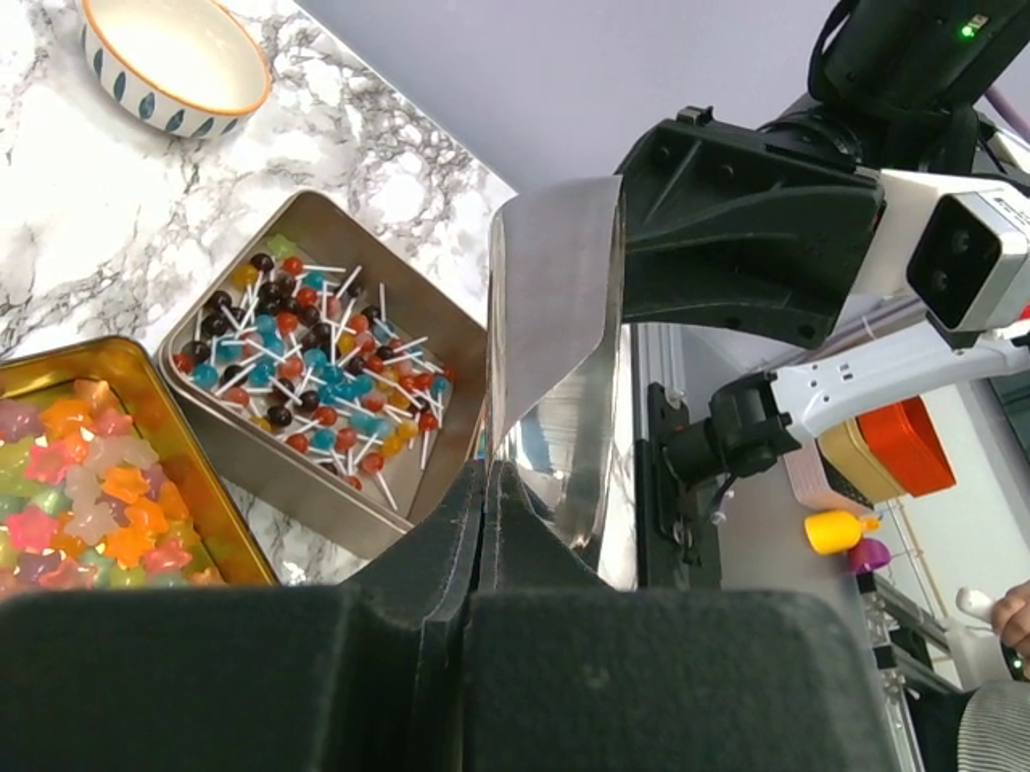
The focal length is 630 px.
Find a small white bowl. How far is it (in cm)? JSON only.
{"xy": [177, 60], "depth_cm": 43.6}
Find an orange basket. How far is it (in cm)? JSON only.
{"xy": [898, 433], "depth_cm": 86.9}
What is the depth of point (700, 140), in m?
0.22
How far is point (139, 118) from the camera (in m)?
0.42
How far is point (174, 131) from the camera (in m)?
0.41
